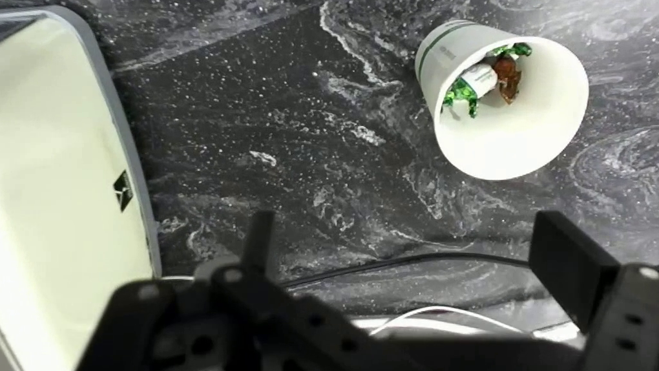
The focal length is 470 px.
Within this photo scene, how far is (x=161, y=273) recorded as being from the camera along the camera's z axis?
1.414ft

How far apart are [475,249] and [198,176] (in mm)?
268

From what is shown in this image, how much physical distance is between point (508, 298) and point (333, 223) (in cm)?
21.2

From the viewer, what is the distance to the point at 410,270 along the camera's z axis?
1.536ft

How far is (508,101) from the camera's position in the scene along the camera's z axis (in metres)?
0.312

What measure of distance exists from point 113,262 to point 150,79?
0.447ft

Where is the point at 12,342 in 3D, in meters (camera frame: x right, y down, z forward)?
(-0.166, 0.083, 0.245)

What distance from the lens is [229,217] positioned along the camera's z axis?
41.7 cm

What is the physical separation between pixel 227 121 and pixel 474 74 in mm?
186

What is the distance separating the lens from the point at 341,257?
0.451 metres

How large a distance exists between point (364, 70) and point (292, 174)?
0.346 ft

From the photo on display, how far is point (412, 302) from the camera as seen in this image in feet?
1.613

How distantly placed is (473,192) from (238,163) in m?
0.207

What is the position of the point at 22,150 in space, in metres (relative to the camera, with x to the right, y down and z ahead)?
(-0.159, -0.018, 0.241)

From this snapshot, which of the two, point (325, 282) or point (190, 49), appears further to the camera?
point (325, 282)

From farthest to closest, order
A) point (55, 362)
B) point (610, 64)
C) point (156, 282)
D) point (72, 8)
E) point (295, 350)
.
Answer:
point (610, 64) → point (72, 8) → point (55, 362) → point (156, 282) → point (295, 350)

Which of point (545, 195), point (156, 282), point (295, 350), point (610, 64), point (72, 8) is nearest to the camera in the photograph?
point (295, 350)

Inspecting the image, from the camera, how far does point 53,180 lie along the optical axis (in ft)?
0.873

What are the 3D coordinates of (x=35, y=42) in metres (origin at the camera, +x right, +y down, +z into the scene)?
(-0.174, -0.084, 0.272)

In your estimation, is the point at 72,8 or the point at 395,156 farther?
the point at 395,156

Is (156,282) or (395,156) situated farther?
(395,156)

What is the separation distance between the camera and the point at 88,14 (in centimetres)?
32.3

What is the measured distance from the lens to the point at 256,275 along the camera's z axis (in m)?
0.116
